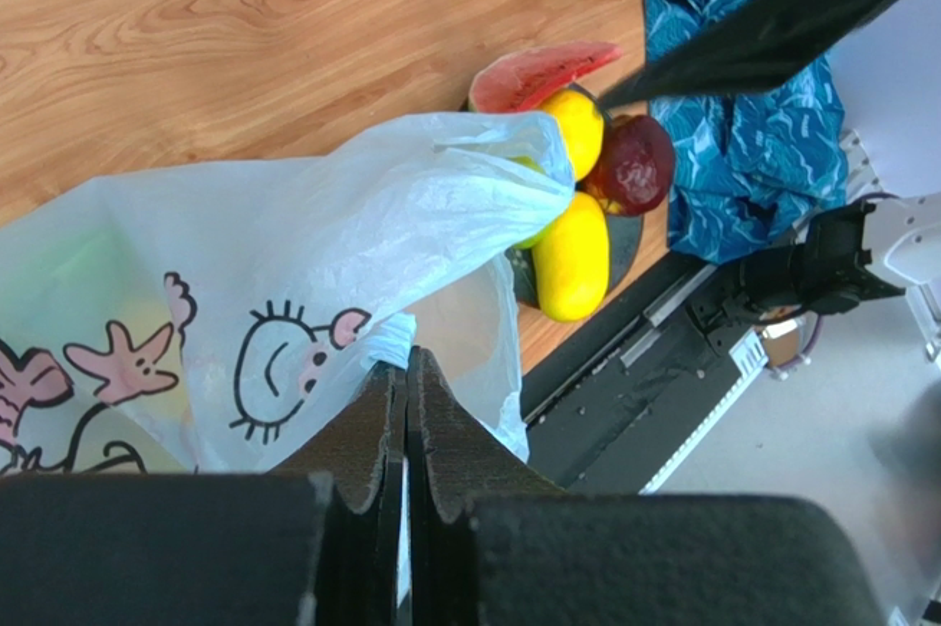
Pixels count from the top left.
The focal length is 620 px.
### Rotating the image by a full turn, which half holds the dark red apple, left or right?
right

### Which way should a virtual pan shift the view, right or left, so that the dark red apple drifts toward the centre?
right

